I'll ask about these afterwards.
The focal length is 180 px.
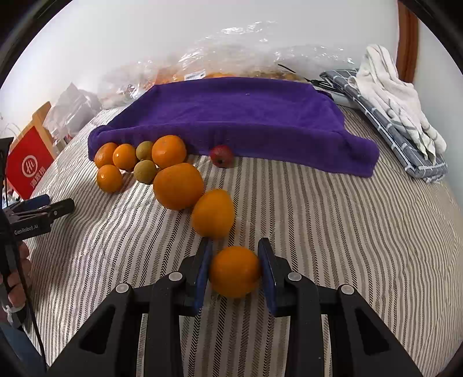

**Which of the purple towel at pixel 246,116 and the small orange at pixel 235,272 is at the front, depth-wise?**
The small orange

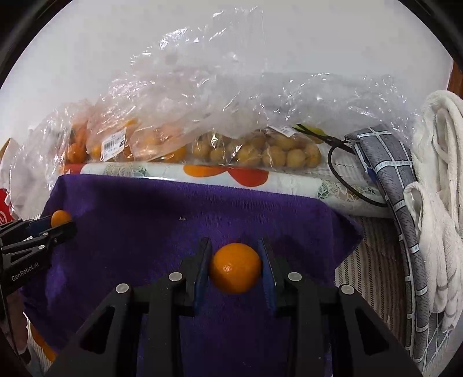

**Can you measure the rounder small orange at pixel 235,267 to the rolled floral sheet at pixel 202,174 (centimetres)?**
About 9.6 cm

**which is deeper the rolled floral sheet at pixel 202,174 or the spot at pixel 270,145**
The spot at pixel 270,145

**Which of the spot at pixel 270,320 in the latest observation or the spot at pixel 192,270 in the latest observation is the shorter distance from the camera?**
The spot at pixel 192,270 in the latest observation

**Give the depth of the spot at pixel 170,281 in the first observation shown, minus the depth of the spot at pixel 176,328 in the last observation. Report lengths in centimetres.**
2.2 cm

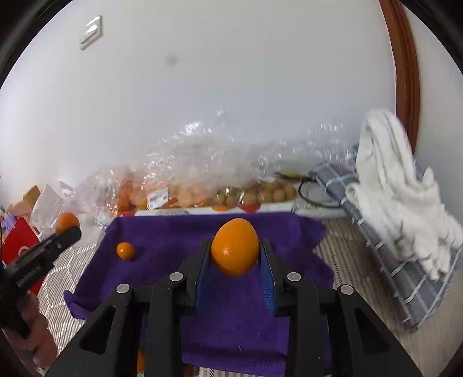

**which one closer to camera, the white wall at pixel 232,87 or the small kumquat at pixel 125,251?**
The small kumquat

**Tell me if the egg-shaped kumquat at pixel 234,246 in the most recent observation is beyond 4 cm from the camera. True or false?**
True

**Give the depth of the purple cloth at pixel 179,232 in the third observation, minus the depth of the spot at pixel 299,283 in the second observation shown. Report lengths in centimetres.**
21.5 cm

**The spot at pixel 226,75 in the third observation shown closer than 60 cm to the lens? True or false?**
True

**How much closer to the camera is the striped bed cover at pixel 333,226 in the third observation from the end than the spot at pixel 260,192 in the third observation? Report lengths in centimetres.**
19.0 cm

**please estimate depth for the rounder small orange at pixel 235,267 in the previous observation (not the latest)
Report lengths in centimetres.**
About 9.2 cm

